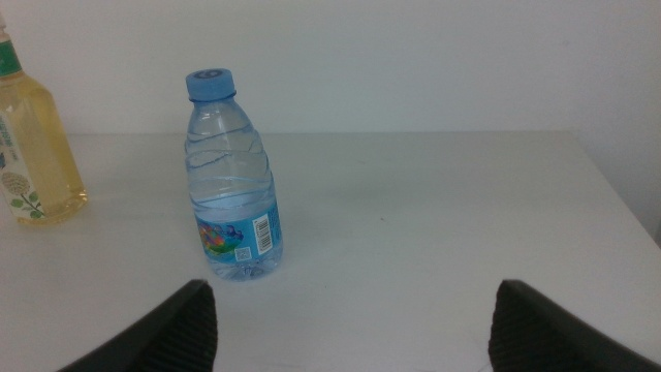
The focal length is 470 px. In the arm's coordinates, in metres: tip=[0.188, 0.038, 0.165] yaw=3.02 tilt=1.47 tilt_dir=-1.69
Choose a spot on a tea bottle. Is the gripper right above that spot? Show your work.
Tea bottle: at (31, 156)
Spot straight below the gripper: below the picture
Error right in the picture ≈ -0.297 m
Error up in the picture ≈ 0.321 m
Picture right, in the arm's axes = (cos(yaw), sin(yaw)) = (cos(3.02), sin(3.02)) = (-0.993, 0.121)
Picture up, in the arm's axes = (-sin(yaw), cos(yaw)) = (-0.121, -0.993)
Move = error right × picture right + error up × picture up = -0.297 × (-0.993, 0.121) + 0.321 × (-0.121, -0.993) = (0.256, -0.355) m
Target = tip + move = (0.188, 0.038) + (0.256, -0.355) = (0.444, -0.317) m
Length of the move = √(0.256² + (-0.355)²) = 0.438 m
Lined up (within 0.02 m)? 0.438 ≥ 0.02, so no
